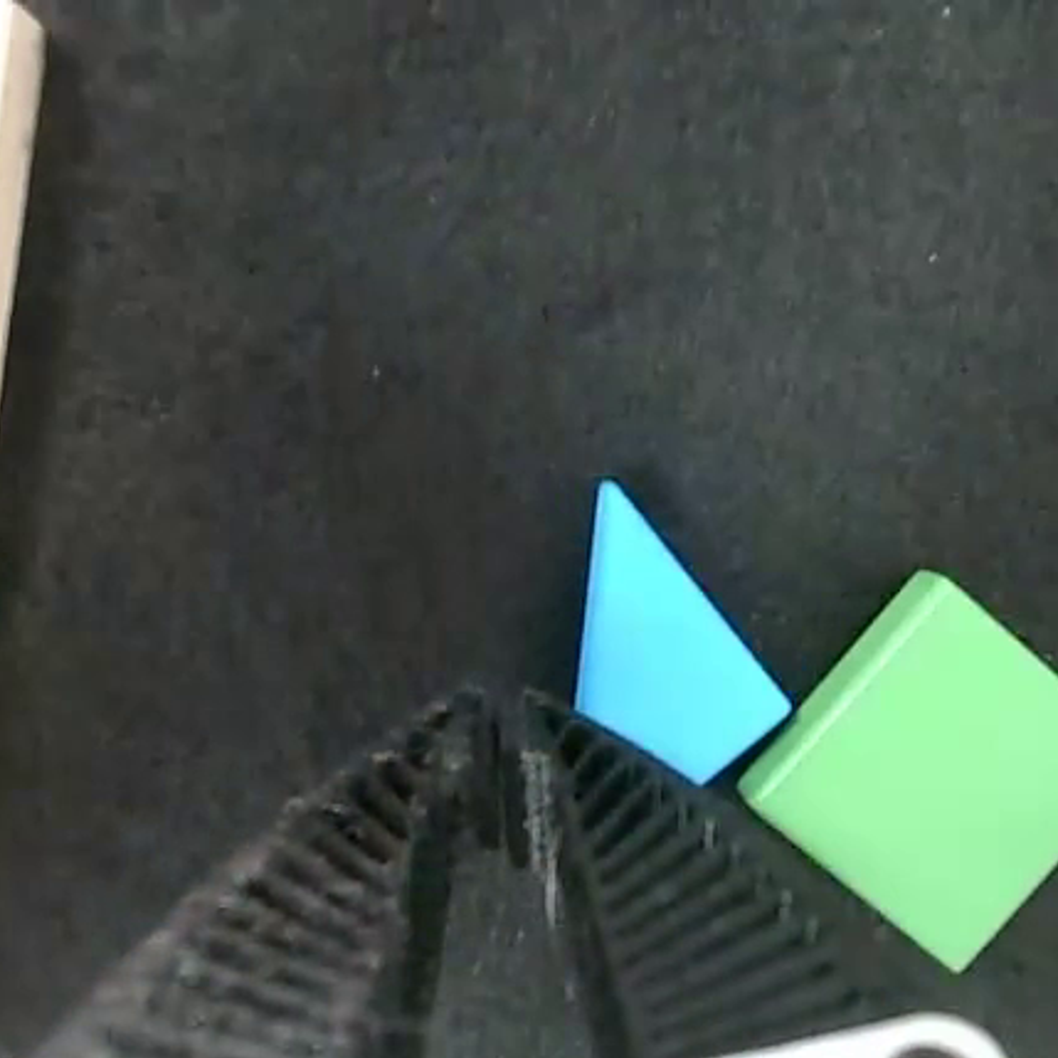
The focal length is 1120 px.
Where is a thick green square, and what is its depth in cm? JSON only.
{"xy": [948, 763], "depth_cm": 13.5}
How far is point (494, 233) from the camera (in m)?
0.131
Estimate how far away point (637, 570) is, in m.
0.129
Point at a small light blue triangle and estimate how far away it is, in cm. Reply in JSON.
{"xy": [657, 642], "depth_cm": 13.0}
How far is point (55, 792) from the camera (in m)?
0.136
